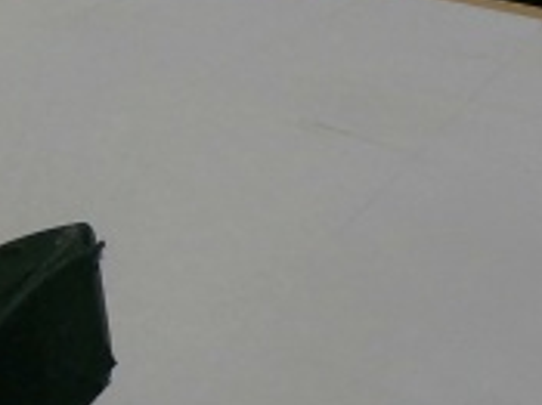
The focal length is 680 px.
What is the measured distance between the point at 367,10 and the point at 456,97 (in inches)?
5.46

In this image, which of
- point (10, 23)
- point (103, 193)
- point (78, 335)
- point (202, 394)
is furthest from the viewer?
point (10, 23)

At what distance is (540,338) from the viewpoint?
0.179 m

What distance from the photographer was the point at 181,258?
21.5cm

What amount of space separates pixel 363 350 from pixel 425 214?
0.072 metres

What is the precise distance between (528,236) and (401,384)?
8.4 cm

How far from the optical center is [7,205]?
244 millimetres

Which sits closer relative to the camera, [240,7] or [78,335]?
[78,335]

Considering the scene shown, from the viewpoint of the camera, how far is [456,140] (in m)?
0.279

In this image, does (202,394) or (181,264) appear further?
(181,264)

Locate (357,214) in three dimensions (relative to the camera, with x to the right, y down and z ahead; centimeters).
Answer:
(3.1, 0.4, 23.4)

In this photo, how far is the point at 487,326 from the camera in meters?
0.184

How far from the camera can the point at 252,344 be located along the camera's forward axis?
0.600 ft

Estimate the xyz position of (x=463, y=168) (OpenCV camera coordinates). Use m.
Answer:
(0.076, -0.014, 0.259)

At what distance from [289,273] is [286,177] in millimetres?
57

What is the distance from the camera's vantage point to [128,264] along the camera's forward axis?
0.214 metres

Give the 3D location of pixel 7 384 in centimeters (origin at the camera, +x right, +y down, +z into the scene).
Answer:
(-2.6, 1.8, 7.1)

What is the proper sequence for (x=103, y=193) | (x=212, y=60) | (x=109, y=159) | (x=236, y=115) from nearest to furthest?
(x=103, y=193) < (x=109, y=159) < (x=236, y=115) < (x=212, y=60)

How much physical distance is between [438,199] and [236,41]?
181 mm

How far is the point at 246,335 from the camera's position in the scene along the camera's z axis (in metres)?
0.186

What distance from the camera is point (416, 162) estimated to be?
0.264 metres

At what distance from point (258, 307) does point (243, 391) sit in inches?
1.21

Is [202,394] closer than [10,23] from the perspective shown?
Yes
